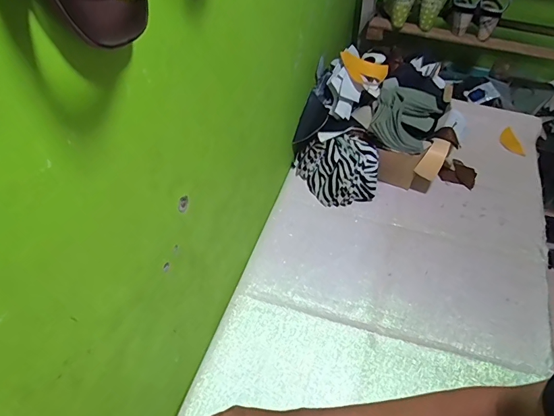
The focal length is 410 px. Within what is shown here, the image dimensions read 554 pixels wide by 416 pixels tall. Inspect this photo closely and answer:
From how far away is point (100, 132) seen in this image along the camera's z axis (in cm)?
33.2

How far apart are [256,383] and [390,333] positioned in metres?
0.258

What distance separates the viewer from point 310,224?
3.019 ft

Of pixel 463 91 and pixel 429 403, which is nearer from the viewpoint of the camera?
pixel 429 403

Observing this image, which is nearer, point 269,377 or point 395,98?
point 269,377

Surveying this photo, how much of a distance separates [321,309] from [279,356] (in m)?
0.119

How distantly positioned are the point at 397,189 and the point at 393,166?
65 millimetres

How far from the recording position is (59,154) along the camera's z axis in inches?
11.66

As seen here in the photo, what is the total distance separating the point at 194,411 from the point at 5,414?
1.335ft

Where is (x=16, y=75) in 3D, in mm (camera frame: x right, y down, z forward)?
(-148, -76, 250)

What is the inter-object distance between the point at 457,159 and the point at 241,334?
26.33 inches

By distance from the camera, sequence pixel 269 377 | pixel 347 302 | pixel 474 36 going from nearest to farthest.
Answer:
pixel 269 377
pixel 347 302
pixel 474 36

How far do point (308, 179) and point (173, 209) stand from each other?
0.528m

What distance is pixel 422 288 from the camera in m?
0.807

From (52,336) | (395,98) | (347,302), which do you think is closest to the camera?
(52,336)

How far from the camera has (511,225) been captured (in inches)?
34.73

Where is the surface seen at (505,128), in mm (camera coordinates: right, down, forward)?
(607, -210, 1043)

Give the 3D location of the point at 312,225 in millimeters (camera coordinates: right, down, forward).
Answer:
(80, 40, 917)

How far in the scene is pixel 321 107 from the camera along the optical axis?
986mm

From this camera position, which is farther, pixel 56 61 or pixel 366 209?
pixel 366 209

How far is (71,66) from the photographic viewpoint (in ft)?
0.930

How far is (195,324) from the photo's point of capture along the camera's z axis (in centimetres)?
64.5

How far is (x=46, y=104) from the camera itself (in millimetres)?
275
